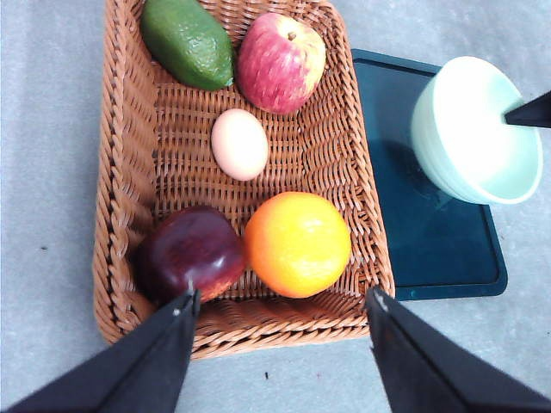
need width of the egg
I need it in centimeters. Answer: 4.2
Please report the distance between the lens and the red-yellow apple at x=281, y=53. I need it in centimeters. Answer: 29.7
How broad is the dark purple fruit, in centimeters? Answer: 6.6
